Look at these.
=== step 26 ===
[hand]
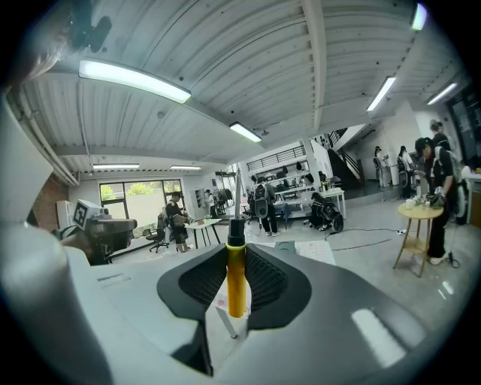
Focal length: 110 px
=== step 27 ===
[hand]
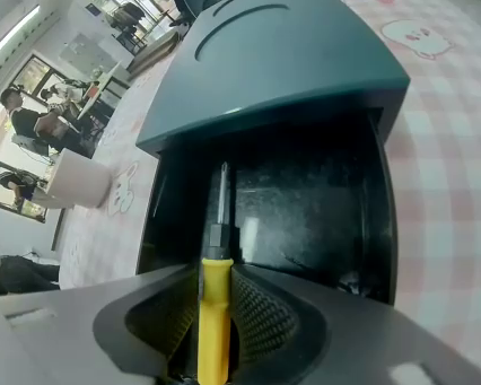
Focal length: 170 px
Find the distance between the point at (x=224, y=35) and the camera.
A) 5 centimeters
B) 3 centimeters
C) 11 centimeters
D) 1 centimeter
C) 11 centimeters
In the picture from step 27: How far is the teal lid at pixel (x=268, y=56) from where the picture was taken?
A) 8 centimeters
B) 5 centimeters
A) 8 centimeters
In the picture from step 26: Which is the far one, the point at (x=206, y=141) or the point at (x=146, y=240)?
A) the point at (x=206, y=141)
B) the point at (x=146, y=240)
B) the point at (x=146, y=240)
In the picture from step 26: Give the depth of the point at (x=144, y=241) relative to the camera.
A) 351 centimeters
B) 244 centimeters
A) 351 centimeters
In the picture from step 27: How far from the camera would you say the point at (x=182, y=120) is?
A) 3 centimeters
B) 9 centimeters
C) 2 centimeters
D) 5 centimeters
B) 9 centimeters
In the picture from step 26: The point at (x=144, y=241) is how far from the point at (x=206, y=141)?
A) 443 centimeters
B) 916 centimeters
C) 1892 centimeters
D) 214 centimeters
A) 443 centimeters
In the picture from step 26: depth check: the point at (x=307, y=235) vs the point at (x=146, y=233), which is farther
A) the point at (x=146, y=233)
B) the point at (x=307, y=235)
A) the point at (x=146, y=233)
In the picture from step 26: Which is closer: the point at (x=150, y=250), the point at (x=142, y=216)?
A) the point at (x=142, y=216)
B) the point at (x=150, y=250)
B) the point at (x=150, y=250)
